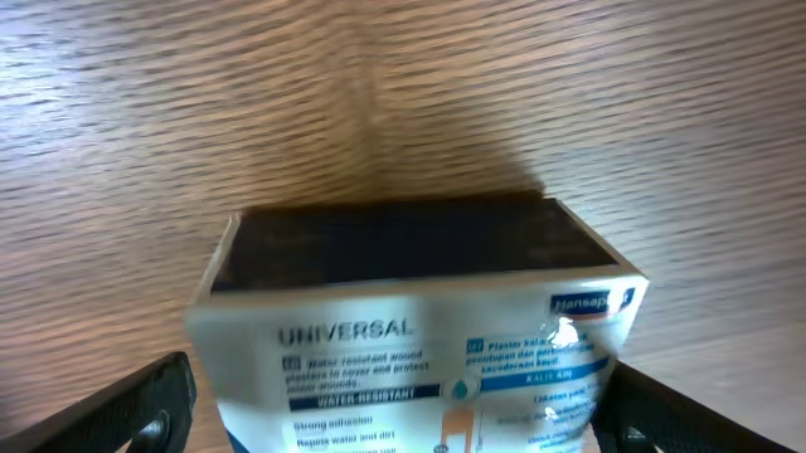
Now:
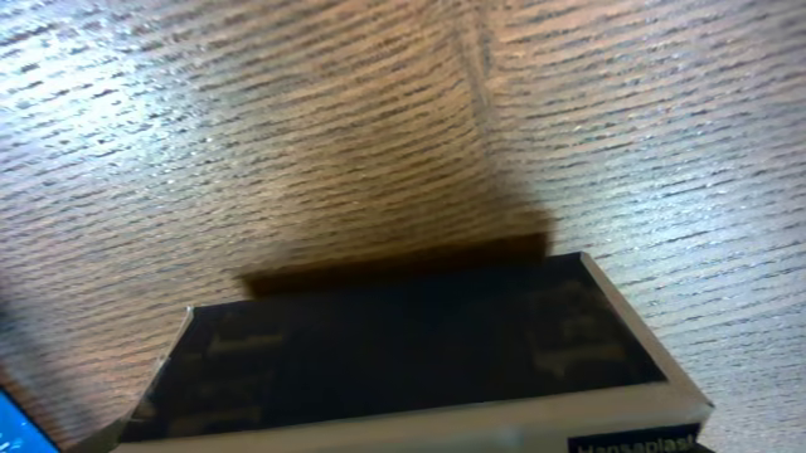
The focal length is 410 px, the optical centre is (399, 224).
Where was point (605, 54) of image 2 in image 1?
[459, 104]
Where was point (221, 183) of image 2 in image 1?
[148, 184]
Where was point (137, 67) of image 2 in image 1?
[77, 83]
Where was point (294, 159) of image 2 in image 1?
[214, 168]
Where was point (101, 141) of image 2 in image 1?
[36, 142]
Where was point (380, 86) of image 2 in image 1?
[288, 115]
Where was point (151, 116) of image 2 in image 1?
[87, 124]
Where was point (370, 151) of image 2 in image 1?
[279, 165]
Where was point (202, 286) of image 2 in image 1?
[125, 274]
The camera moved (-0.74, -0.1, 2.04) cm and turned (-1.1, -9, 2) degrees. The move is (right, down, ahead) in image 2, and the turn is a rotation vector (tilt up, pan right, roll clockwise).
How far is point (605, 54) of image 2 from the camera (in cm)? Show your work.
Same point in image 1: (459, 104)
Lens distortion: small
Corrected for the turn = (459, 104) rotated by (1.1, 9, -2) degrees = (523, 88)
Disparity in x = 523 - 605 = -82 px
Pixels from centre = 523 - 399 = 124 px
Depth = (focal length * move right - pixels from centre * move ahead) / disparity = (410 * (-0.74) - 124 * 2.04) / (-82) = (-303.4 - 252.96) / (-82) = -556.36 / (-82) = 6.8 cm
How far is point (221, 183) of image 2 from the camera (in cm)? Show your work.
Same point in image 1: (148, 184)
Lens distortion: small
Corrected for the turn = (148, 184) rotated by (1.1, 9, -2) degrees = (228, 186)
Disparity in x = 228 - 221 = 7 px, too small to triangulate
Depth: about 7.6 cm
